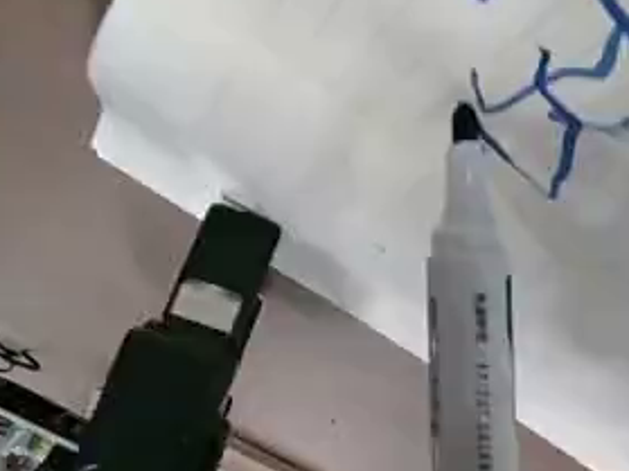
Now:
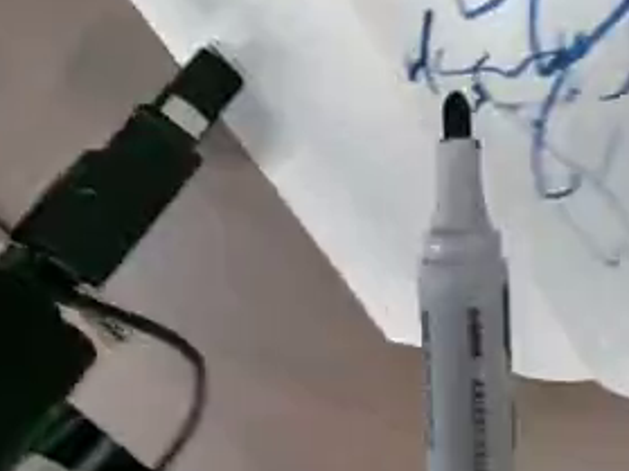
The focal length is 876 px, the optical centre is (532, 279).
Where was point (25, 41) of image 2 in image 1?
[91, 251]
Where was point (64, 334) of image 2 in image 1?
out of view
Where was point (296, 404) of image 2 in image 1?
out of view
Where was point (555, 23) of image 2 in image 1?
out of view
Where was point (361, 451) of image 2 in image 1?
out of view
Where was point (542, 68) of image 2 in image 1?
out of view
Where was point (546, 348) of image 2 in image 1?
out of view
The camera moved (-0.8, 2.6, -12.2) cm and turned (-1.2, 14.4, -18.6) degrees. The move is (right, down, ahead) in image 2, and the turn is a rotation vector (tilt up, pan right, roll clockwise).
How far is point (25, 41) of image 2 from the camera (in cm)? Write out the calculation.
In image 1: (91, 251)
Lens distortion: small
With the camera's turn undone = (91, 251) rotated by (1.2, -14.4, 18.6) degrees = (-186, 21)
Disparity in x = -186 - 25 = -211 px
Pixels from centre = -186 - 532 = -718 px
Depth = (focal length * move right - pixels from centre * move ahead) / disparity = (876 * (-0.8) - (-718) * (-12.2)) / (-211) = (-700.8 - 8759.6) / (-211) = -9460.4 / (-211) = 44.8 cm
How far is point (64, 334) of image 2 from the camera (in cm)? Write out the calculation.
In image 1: out of view, so can't triangulate
Depth ~ 32.3 cm
